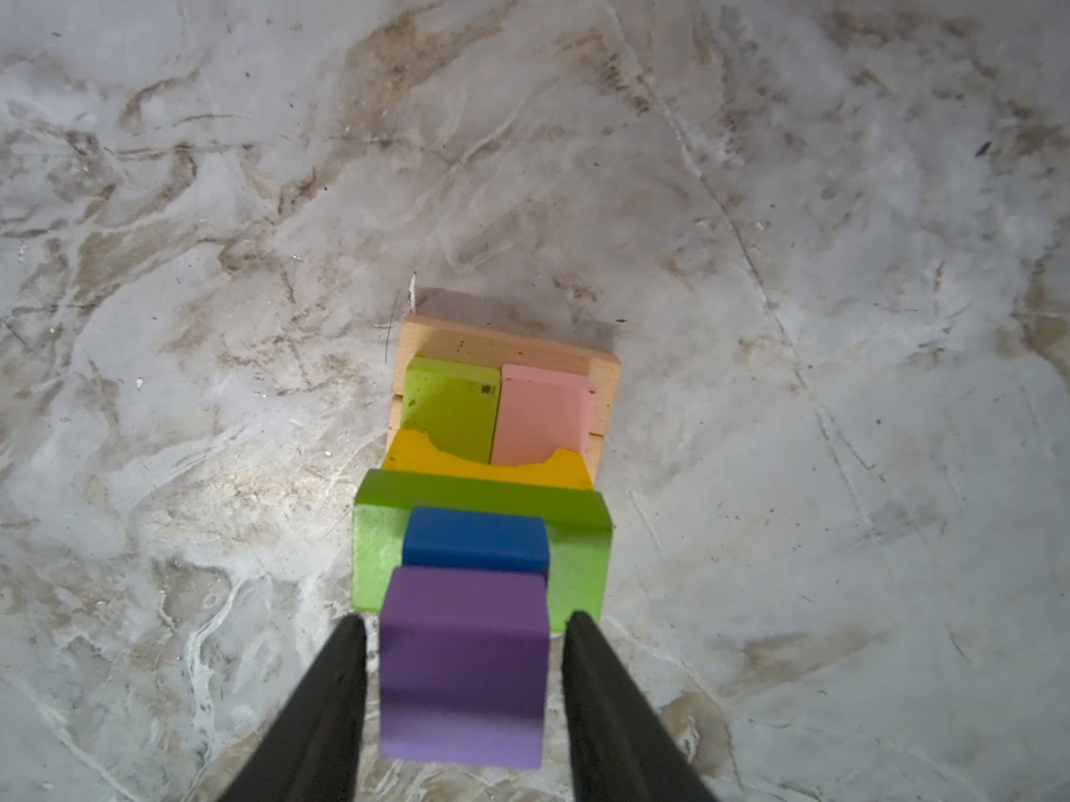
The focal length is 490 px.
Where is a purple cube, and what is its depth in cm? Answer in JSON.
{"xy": [464, 624], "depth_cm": 8.3}
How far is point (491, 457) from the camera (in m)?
0.155
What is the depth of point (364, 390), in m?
0.184
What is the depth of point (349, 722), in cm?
8.0
